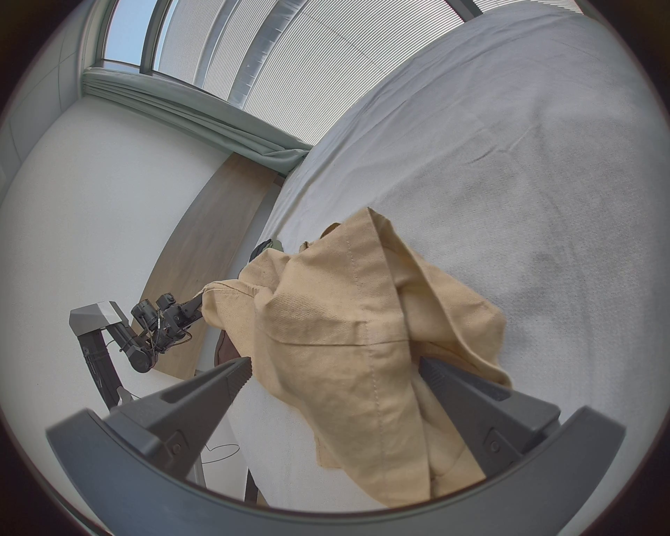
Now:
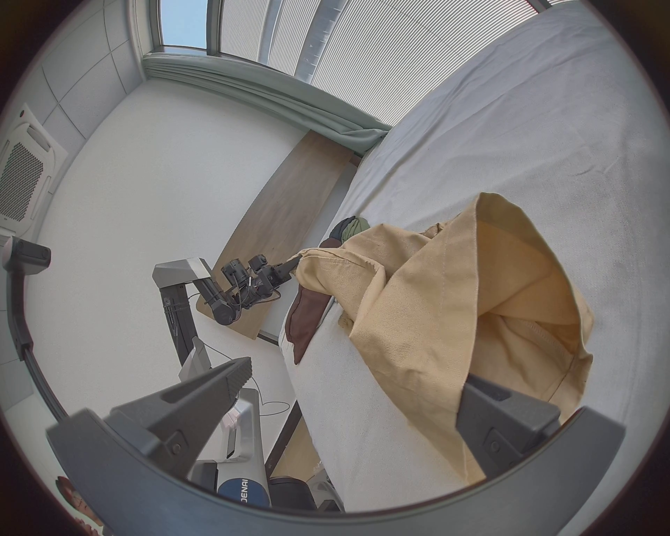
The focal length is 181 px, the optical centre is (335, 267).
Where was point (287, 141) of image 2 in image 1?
[210, 165]
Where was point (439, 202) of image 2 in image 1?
[335, 218]
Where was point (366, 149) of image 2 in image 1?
[290, 169]
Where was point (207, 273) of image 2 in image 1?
[118, 318]
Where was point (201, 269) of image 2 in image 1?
[112, 314]
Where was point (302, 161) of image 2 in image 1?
[224, 185]
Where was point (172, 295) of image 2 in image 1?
[89, 343]
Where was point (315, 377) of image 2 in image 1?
[244, 416]
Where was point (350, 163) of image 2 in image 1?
[274, 184]
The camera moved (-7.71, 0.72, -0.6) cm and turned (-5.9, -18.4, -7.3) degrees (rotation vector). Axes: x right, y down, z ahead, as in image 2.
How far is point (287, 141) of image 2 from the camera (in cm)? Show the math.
In image 1: (210, 165)
Lens distortion: too large to triangulate
Depth by eye ≈ 116.5 cm
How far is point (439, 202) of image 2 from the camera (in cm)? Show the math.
In image 1: (335, 218)
Lens distortion: too large to triangulate
Depth by eye ≈ 28.1 cm
